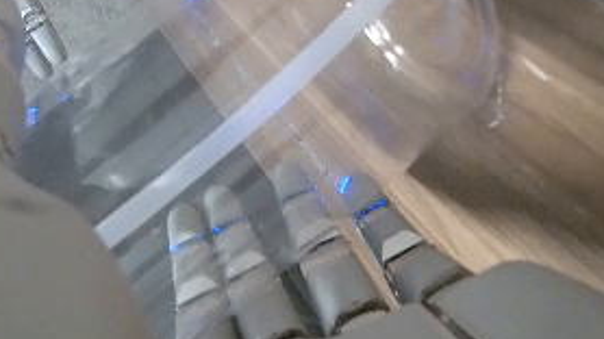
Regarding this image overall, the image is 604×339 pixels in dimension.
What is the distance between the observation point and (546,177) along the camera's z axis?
131 millimetres

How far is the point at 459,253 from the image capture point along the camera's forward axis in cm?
21.0

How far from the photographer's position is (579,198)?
0.124 meters

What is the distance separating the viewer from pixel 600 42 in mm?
97

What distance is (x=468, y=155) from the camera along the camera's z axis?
161mm

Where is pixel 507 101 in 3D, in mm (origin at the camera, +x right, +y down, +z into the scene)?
(51, -15, 128)

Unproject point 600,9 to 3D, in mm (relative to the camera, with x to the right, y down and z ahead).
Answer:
(52, -25, 94)

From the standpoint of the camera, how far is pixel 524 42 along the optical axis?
0.113 meters

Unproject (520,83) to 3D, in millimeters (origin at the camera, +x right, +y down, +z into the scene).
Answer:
(50, -18, 120)

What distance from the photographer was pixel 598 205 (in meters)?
0.120

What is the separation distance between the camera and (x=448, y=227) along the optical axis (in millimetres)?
205

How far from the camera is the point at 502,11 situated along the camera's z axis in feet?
0.365

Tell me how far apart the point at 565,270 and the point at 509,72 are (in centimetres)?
6.1
